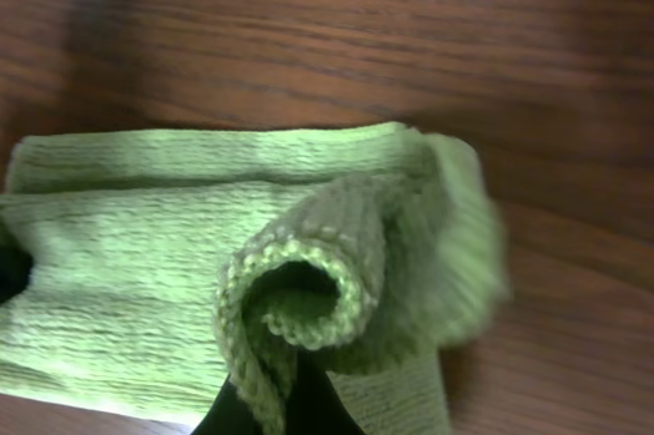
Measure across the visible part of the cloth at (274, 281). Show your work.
True size ≈ 19.3 cm
Edge pixels: (31, 279), (505, 283)
Apparent size = √((505 - 31)² + (283 - 279)²) = 474 px
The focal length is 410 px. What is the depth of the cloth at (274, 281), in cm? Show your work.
Distance from the camera = focal length × true size / apparent size = 410 × 19.3 / 474 = 16.7 cm
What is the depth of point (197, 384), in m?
0.16
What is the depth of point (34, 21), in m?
0.20
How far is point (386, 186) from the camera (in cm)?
14.7
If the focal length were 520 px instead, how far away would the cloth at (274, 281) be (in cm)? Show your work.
Distance from the camera = focal length × true size / apparent size = 520 × 19.3 / 474 = 21.2 cm
